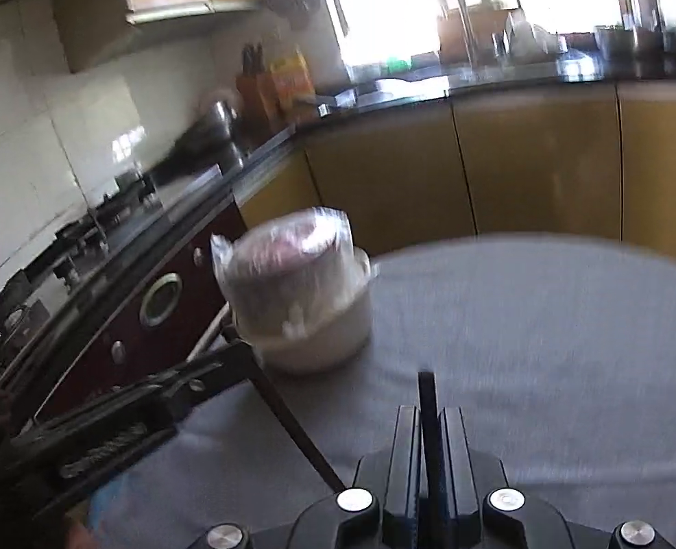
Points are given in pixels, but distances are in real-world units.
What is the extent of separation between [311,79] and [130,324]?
1325 millimetres

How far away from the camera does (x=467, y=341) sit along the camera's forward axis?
1.518ft

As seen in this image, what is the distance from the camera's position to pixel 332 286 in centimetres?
46.4

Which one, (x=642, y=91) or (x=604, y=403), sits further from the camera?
(x=642, y=91)

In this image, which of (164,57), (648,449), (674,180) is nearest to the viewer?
(648,449)

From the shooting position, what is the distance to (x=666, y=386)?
301mm

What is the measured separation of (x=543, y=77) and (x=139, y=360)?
3.399ft

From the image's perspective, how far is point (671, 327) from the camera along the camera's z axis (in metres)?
0.355

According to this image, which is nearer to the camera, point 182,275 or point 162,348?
point 162,348

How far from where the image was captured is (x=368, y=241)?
1.258 metres

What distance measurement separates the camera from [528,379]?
384 mm

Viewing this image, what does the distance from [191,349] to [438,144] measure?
768 mm

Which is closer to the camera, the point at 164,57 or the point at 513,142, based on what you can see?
the point at 513,142

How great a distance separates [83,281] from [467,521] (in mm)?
710

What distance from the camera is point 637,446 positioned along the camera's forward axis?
0.270 metres

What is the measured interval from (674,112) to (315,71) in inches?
51.26

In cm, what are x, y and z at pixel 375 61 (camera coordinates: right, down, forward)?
(11.4, -85.5, 153.5)

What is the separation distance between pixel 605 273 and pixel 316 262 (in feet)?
1.214

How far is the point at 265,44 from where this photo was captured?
155.0 centimetres

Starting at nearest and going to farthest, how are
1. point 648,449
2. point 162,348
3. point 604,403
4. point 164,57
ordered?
1. point 648,449
2. point 604,403
3. point 162,348
4. point 164,57

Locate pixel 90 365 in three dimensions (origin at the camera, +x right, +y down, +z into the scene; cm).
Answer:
(-36.5, 11.9, 52.5)

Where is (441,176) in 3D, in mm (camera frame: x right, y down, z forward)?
(270, -265, 1082)

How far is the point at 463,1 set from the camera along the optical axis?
1.143 m
